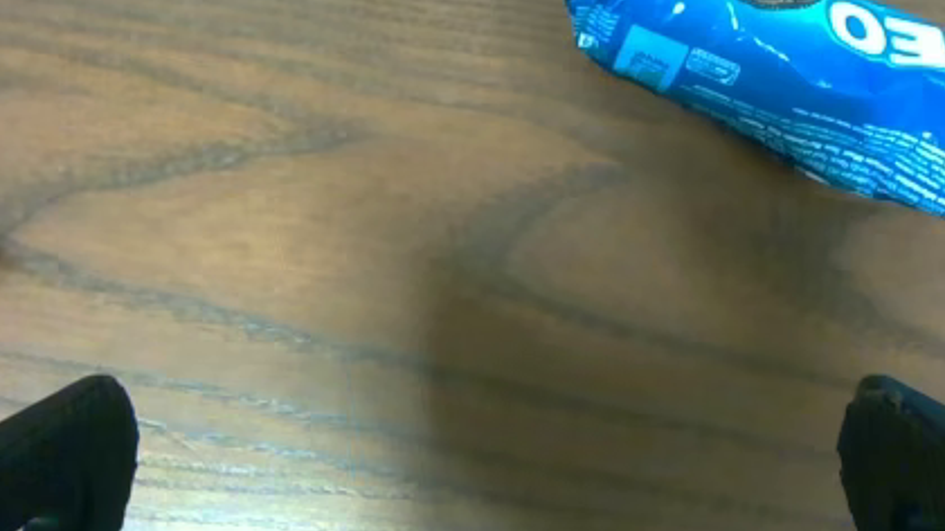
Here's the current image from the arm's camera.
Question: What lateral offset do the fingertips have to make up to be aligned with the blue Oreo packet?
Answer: 0.11 m right

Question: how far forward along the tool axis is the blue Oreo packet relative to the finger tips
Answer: 0.11 m

